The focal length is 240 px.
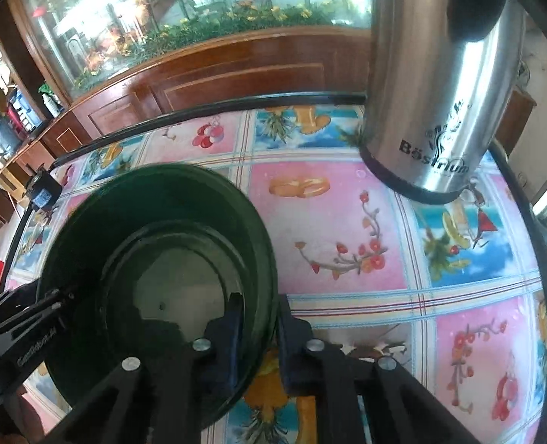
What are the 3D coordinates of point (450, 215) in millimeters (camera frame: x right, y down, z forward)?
(163, -10, 172)

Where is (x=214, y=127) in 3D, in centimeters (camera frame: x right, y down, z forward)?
(-7.2, -11.8, 27.0)

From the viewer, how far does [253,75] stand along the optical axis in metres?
0.812

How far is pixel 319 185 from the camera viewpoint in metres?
0.203

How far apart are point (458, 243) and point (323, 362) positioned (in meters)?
0.174

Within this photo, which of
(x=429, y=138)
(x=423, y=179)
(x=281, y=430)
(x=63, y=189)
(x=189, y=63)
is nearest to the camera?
(x=281, y=430)

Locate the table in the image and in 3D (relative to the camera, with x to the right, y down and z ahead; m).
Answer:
(337, 225), at (0.050, 0.002, 0.180)

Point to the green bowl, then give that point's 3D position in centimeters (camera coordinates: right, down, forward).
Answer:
(169, 217), at (-8.5, -0.4, 18.1)

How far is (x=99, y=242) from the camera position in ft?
0.526

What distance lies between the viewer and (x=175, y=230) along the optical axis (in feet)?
0.602

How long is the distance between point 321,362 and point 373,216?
0.142m

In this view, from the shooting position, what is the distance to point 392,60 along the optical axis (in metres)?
0.119

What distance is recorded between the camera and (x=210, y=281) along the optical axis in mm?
164

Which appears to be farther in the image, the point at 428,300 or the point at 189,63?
the point at 189,63

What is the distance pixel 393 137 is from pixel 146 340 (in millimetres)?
247

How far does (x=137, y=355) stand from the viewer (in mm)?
138

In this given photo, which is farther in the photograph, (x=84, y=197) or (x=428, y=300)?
(x=84, y=197)

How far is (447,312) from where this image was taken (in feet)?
0.427

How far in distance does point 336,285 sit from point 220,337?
0.320ft
